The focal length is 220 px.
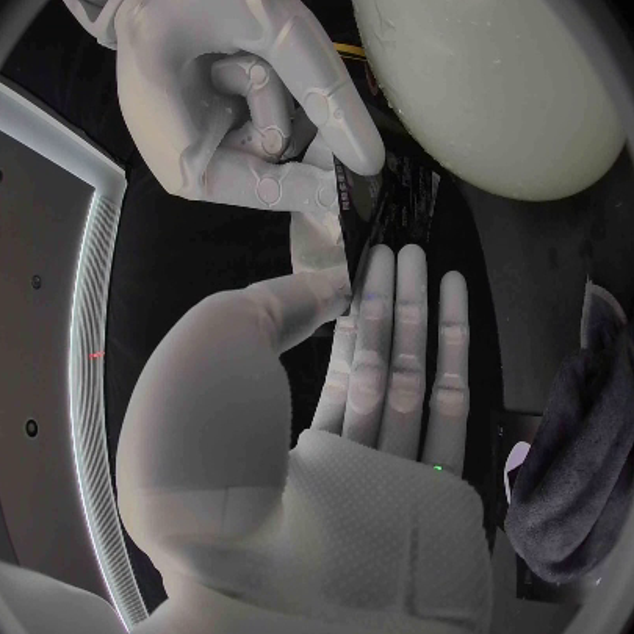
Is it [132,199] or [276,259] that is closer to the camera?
[276,259]

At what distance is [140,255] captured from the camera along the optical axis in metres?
0.80

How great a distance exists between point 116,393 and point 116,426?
0.476 feet

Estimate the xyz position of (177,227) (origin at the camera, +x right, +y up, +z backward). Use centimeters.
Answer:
(-57.2, 30.8, -74.5)

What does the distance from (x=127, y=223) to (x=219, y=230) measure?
0.77 metres

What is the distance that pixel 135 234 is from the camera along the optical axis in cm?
83.1

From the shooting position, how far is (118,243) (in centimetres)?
87.7

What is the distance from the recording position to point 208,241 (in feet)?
2.27

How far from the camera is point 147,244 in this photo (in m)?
0.79

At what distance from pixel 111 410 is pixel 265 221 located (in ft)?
3.66

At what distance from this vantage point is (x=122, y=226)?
0.88m

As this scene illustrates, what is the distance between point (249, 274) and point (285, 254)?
12.3 centimetres

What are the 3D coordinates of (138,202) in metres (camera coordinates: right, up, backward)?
(-0.967, 0.528, -0.861)

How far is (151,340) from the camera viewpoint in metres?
0.71

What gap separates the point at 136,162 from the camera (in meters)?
0.92
